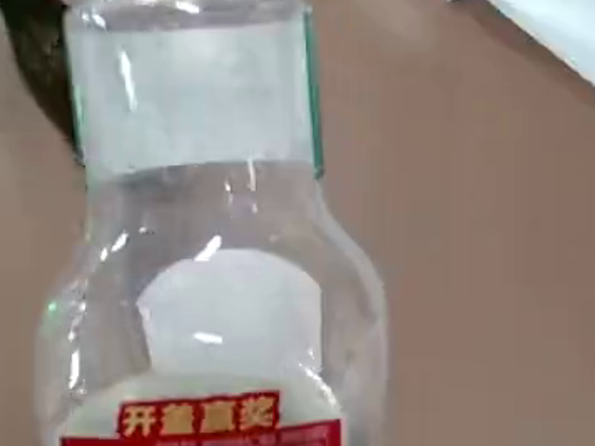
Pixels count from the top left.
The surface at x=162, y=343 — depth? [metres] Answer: 0.093
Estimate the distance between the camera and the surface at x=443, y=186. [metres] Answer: 0.563
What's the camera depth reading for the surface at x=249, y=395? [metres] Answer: 0.091
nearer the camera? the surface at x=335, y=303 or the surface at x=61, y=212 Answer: surface at x=335, y=303
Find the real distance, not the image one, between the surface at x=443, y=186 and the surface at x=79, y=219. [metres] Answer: 0.350
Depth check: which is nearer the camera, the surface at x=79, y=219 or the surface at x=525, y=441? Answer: surface at x=525, y=441
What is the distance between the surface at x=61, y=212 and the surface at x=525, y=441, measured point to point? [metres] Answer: 0.468
